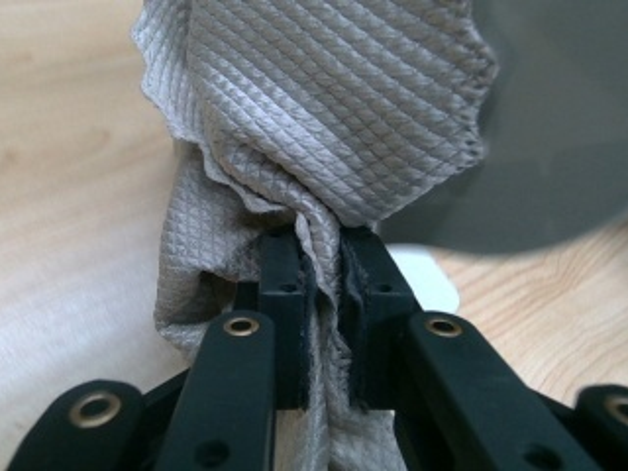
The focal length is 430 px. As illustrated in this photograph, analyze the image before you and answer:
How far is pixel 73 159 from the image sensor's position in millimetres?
187

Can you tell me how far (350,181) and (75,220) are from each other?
133 mm

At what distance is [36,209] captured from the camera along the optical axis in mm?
170

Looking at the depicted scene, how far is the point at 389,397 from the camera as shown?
0.269 feet

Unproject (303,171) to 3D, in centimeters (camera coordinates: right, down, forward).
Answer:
(-0.3, -1.4, 9.5)

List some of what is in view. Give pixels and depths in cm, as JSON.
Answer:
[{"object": "bunched grey quilted cloth", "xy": [320, 108], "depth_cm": 9.4}]

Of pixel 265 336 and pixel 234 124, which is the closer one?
pixel 265 336

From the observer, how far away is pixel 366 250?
9.3cm

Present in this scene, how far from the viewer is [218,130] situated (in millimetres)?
95

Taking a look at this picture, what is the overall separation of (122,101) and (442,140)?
18.2cm

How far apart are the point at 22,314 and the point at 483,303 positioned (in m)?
0.201

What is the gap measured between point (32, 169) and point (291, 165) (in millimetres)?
147

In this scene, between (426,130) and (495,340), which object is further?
(495,340)

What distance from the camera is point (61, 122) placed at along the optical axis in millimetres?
195

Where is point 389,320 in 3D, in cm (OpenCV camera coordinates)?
(1.3, 1.5, 7.9)

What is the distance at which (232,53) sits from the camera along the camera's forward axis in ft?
0.307

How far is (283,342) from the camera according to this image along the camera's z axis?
0.077 metres
